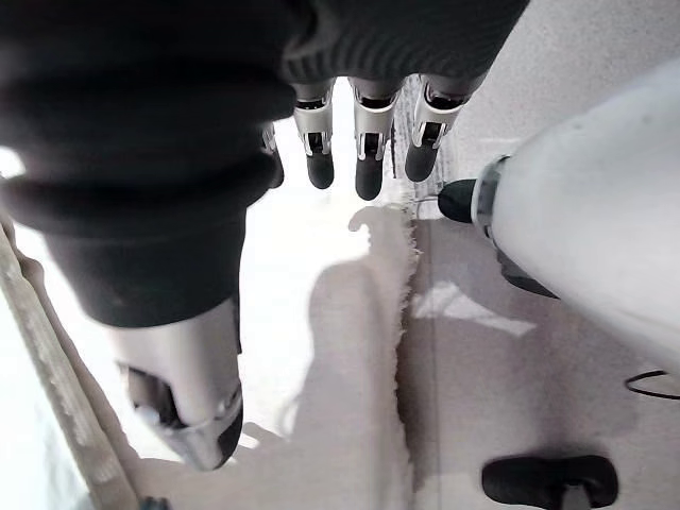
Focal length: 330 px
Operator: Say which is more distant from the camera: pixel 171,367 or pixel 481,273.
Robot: The farther one is pixel 481,273.
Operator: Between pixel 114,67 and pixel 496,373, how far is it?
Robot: I'd say 630mm.
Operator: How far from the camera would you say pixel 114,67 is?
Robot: The camera is 43mm from pixel 114,67.
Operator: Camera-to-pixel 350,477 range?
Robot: I'd estimate 381mm.
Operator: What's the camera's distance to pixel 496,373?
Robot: I'd estimate 555mm.
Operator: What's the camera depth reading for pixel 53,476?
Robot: It's roughly 274mm from the lens.
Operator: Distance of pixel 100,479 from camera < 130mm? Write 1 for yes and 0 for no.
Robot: 0
